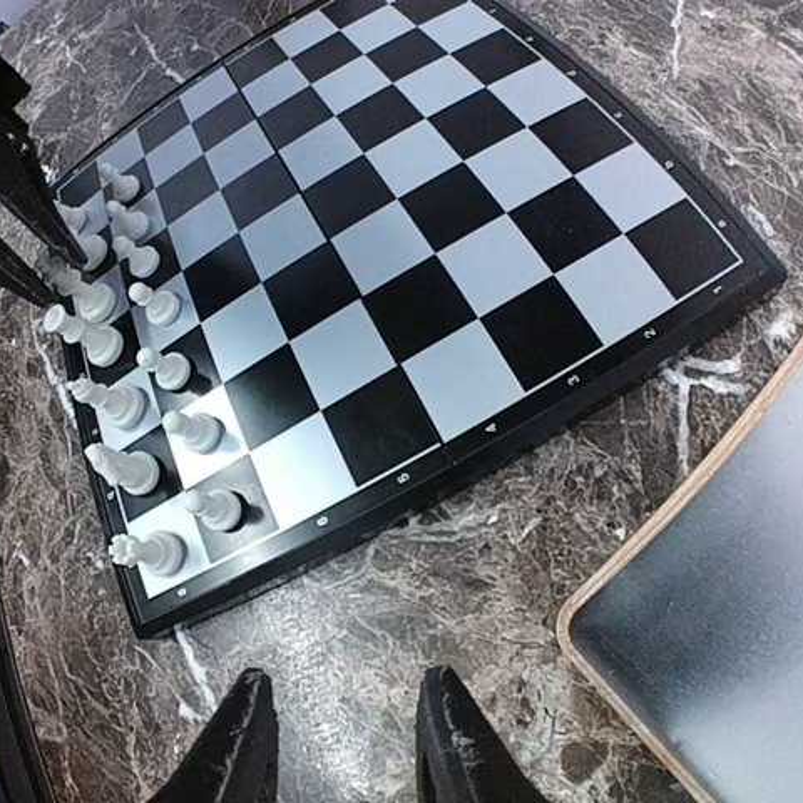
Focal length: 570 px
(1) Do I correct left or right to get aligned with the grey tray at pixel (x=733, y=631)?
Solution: right
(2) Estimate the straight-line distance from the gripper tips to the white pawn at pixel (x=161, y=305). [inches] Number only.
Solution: 7.6
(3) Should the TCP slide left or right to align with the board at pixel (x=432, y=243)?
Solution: right
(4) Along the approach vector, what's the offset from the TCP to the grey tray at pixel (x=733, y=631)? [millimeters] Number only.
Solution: 40
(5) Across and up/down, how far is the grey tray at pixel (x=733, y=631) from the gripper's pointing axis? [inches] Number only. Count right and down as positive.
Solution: [5.0, 1.8]
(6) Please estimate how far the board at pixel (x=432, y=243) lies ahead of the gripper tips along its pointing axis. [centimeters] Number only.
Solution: 15.2
